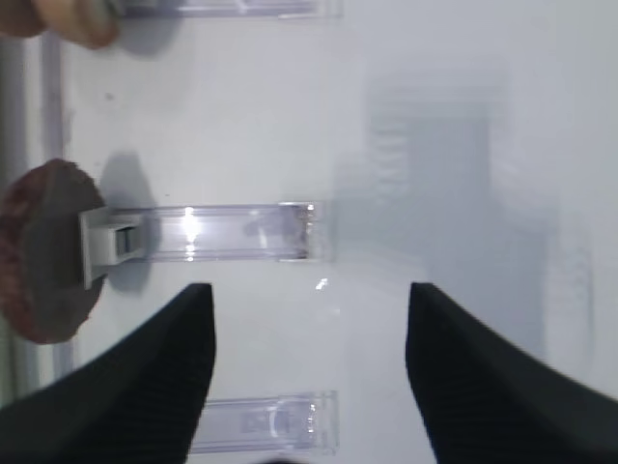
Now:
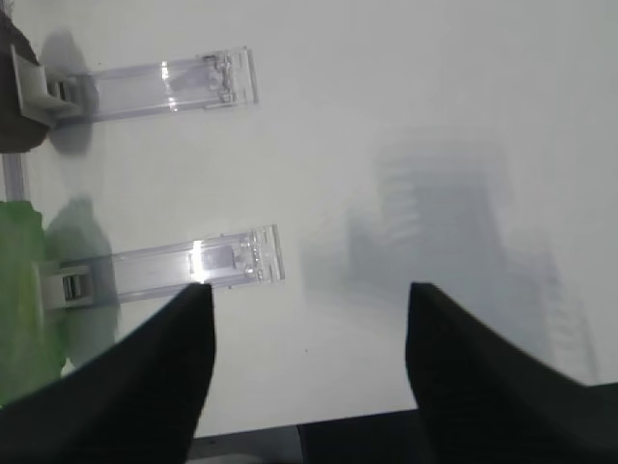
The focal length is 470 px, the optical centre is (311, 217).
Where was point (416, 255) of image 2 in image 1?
hidden
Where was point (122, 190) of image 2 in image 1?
hidden
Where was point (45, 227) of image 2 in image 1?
hidden
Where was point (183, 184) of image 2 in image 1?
[247, 338]
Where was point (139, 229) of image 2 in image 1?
hidden
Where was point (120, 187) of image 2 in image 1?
hidden
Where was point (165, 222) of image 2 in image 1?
[224, 376]
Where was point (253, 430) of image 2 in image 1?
out of view
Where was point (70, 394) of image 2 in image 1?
on the gripper
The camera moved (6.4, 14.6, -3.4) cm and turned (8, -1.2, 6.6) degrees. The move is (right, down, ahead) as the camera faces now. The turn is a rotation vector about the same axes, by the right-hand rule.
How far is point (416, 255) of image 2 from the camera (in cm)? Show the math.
In image 1: hidden, so can't triangulate
Estimated depth ≈ 32.2 cm
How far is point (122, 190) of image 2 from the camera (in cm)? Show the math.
In image 1: hidden, so can't triangulate
Estimated depth ≈ 32.5 cm
